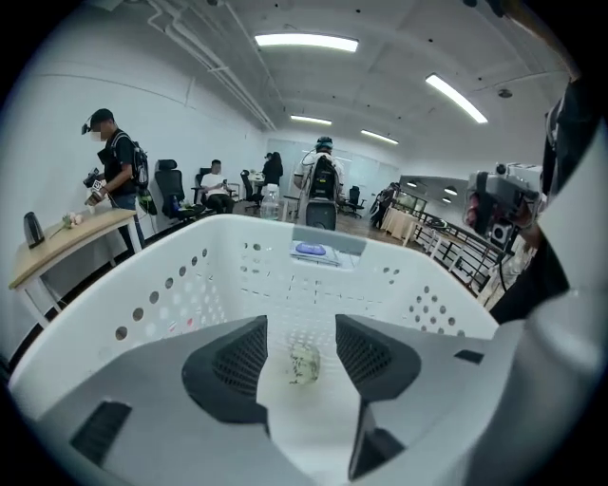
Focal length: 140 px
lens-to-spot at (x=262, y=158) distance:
16.2 feet
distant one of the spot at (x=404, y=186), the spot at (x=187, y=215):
the spot at (x=404, y=186)
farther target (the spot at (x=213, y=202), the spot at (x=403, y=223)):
the spot at (x=403, y=223)
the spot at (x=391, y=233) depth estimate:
13.3 feet
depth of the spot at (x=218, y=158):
8.9 feet
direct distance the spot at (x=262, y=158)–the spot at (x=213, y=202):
12.3 feet
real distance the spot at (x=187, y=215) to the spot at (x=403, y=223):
16.0 feet
